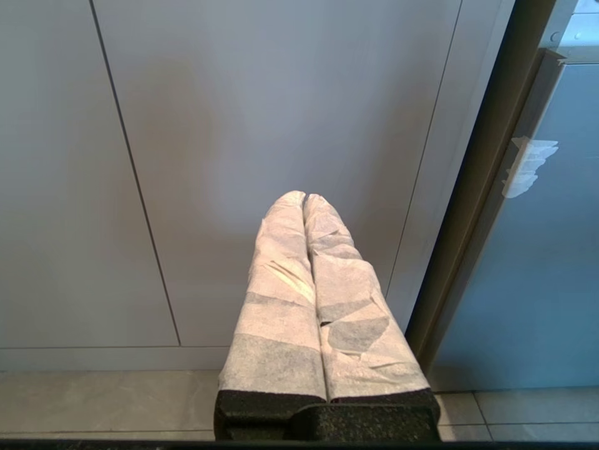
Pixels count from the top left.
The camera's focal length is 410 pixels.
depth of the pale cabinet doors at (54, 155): 58 cm
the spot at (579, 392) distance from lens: 99 cm
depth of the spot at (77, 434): 85 cm
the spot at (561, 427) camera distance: 92 cm
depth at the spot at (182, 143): 59 cm
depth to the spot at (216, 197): 66 cm
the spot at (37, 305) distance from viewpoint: 79 cm
